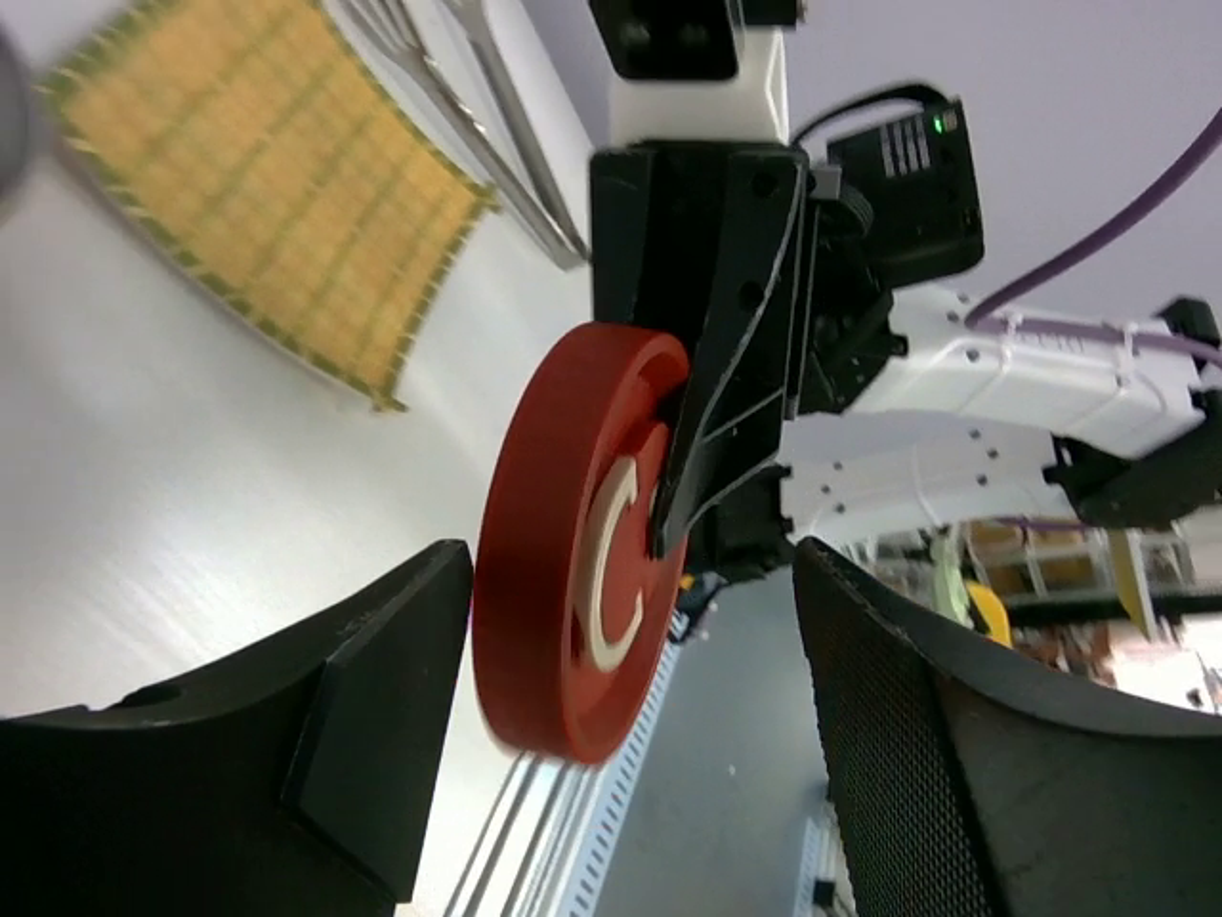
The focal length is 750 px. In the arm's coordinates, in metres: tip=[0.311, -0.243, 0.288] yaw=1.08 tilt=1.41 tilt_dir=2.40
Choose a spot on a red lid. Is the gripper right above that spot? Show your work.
Red lid: pixel (575, 554)
Spot straight below the gripper: (70, 661)
Error right in the picture ≈ -0.005 m, ignoring height (the point only appears right of the landing spot because of the viewpoint)
Error up in the picture ≈ -0.001 m
Picture right, in the arm's axes = (cos(yaw), sin(yaw)) = (cos(1.08), sin(1.08)) = (0.471, 0.882)
Picture up, in the arm's axes = (-sin(yaw), cos(yaw)) = (-0.882, 0.471)
Move = error right · picture right + error up · picture up = -0.005 · (0.471, 0.882) + (-0.001) · (-0.882, 0.471) = (-0.001, -0.005) m
Goal = tip + move = (0.311, -0.243) + (-0.001, -0.005) = (0.310, -0.248) m
Length of the move = √((-0.001)² + (-0.005)²) = 0.005 m
Lined up (within 0.02 m)? 0.005 < 0.02, so yes
